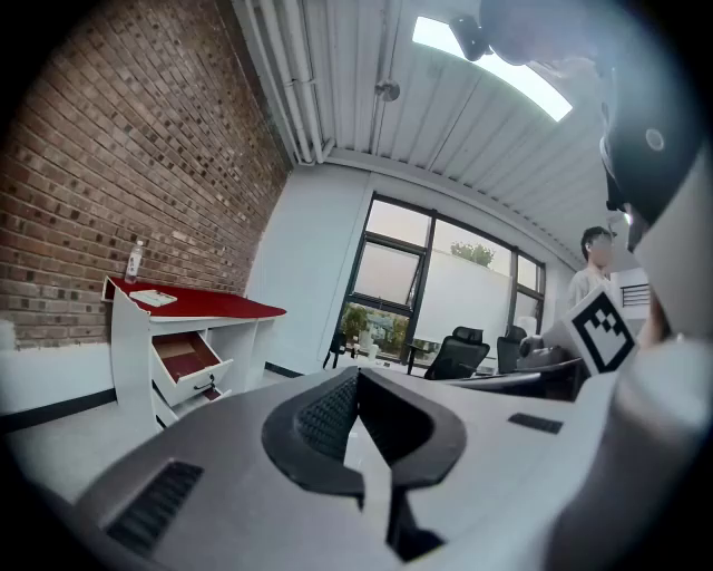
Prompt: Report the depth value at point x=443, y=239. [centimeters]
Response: 226.0

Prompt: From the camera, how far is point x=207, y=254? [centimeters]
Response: 112.4

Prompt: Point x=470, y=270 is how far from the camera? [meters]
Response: 2.226

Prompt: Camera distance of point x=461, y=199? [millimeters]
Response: 1948

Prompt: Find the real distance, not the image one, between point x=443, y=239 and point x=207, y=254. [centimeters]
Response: 281.2

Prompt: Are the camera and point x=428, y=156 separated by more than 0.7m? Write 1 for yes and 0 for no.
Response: 1

